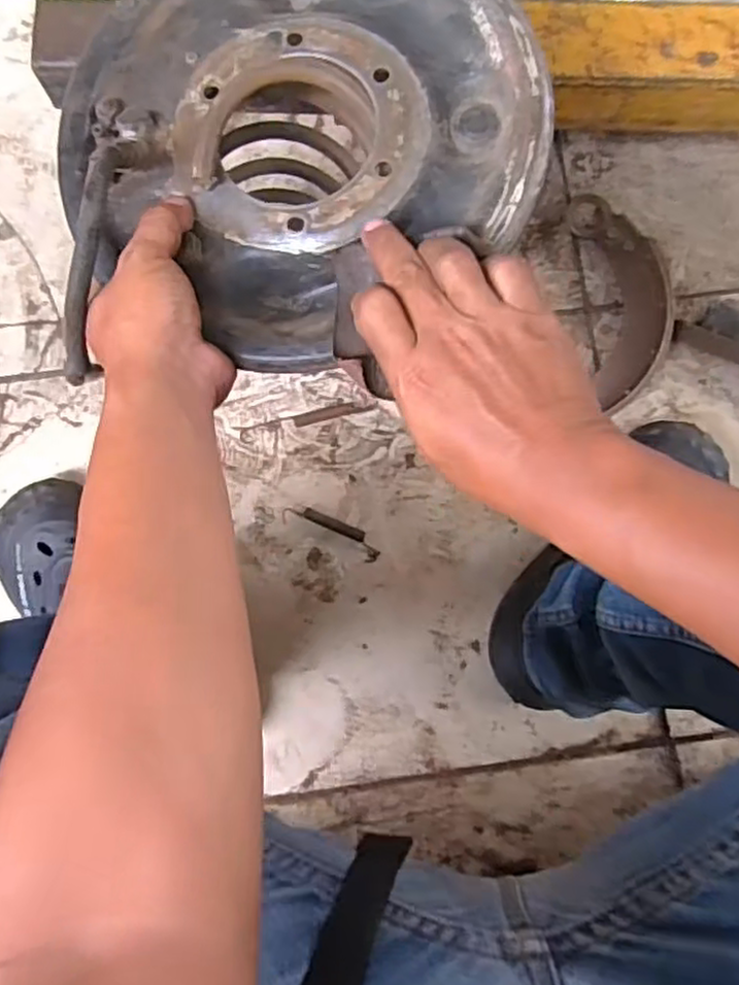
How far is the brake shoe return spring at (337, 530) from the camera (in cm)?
68.3
